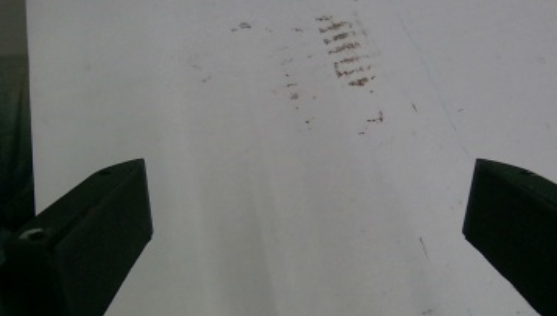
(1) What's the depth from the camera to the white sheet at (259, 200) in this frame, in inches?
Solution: 9
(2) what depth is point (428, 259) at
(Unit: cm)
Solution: 23
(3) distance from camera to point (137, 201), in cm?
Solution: 9
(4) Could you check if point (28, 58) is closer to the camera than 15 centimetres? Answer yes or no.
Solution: No
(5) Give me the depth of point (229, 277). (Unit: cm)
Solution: 21
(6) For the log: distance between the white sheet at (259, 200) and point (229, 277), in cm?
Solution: 5
